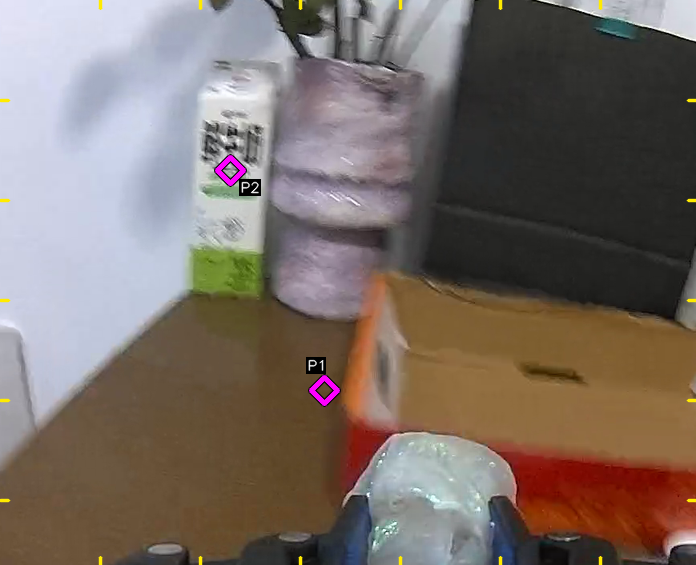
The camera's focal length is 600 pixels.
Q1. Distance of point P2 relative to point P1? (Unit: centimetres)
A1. 24.0 cm

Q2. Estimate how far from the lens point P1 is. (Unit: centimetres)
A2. 45.6 cm

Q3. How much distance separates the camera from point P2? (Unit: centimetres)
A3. 56.4 cm

